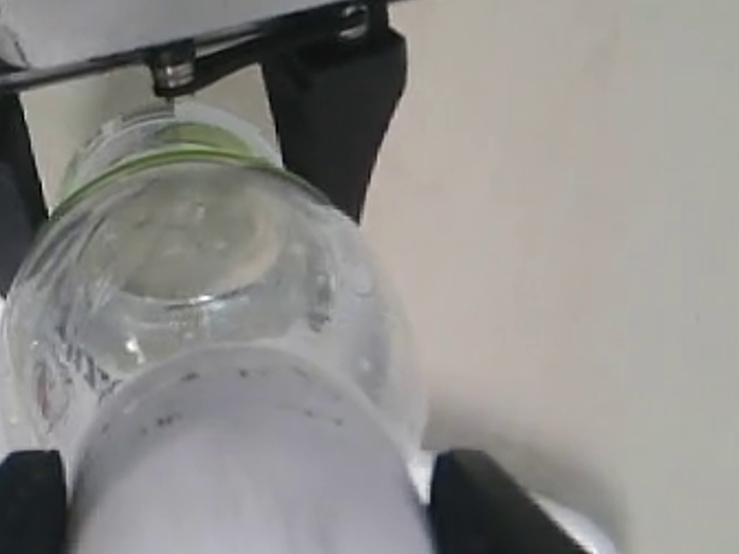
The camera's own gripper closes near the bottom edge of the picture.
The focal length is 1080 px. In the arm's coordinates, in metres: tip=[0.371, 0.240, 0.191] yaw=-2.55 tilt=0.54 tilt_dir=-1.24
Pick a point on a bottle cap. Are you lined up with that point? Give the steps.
Bottle cap: pixel (254, 552)
Going straight down, the gripper lands at: (118, 455)
Error right in the image ≈ -0.004 m
Error up in the image ≈ 0.001 m
Image right, in the arm's axes = (cos(yaw), sin(yaw)) = (cos(-2.55), sin(-2.55)) = (-0.830, -0.558)
Image up, in the arm's axes = (-sin(yaw), cos(yaw)) = (0.558, -0.830)
Move = error right × image right + error up × image up = -0.004 × (-0.830, -0.558) + 0.001 × (0.558, -0.830) = (0.004, 0.001) m
New position = tip + move = (0.371, 0.240) + (0.004, 0.001) = (0.375, 0.241) m
Distance to move = √(0.004² + 0.001²) = 0.004 m
Lined up (within 0.02 m)? 0.004 < 0.02, so yes
